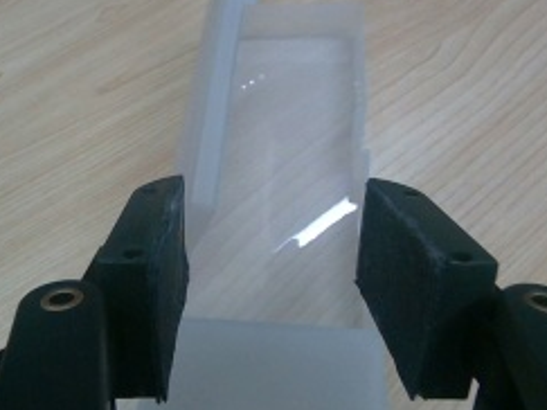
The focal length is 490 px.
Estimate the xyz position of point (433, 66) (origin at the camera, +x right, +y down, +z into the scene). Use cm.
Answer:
(7.8, -6.8, 24.8)

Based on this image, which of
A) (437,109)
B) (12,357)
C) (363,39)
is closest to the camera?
(12,357)

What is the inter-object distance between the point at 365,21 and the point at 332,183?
11.1 cm

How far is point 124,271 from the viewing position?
7.3 cm

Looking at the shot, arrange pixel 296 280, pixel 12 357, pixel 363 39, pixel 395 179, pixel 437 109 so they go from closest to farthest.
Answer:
1. pixel 12 357
2. pixel 296 280
3. pixel 395 179
4. pixel 437 109
5. pixel 363 39

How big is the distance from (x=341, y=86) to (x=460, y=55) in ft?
0.21

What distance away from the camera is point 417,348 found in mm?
82

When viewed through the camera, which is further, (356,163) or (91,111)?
(91,111)

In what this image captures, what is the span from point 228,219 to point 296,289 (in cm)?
4.1

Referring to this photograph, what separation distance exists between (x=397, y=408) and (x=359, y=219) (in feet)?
0.24

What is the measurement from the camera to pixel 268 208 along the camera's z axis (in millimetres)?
205

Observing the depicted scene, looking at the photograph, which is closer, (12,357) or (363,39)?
(12,357)

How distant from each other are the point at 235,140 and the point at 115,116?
64 mm

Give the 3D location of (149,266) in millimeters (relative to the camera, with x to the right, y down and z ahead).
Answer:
(-19, 9, 74)

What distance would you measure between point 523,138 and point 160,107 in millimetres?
167

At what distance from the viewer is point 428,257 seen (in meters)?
0.08

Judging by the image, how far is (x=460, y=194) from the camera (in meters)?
0.21

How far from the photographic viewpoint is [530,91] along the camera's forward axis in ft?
0.78

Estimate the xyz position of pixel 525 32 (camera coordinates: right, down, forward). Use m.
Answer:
(0.128, -0.088, 0.260)

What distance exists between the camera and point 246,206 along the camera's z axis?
0.676 feet

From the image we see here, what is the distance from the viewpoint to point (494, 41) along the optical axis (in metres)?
0.26

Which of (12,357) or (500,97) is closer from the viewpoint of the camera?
(12,357)

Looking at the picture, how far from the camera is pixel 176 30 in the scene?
27.3cm
